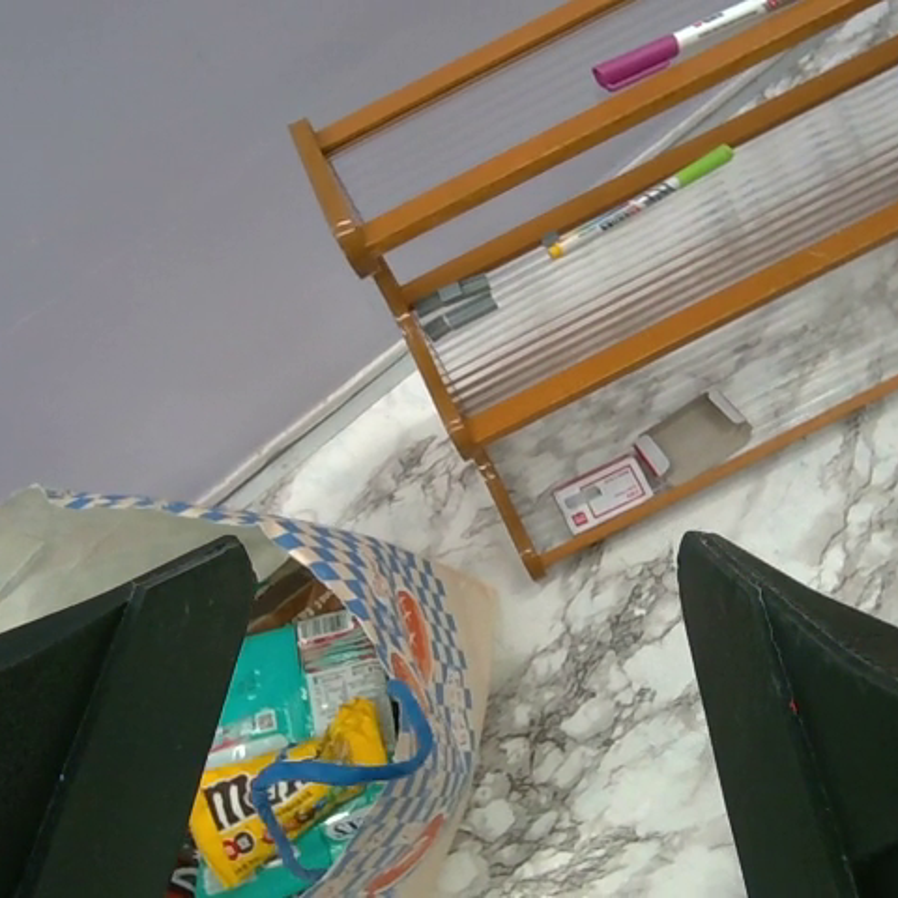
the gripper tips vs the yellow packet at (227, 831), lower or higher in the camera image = higher
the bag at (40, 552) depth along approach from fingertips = 15.4 cm
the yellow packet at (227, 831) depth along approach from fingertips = 2.1 cm
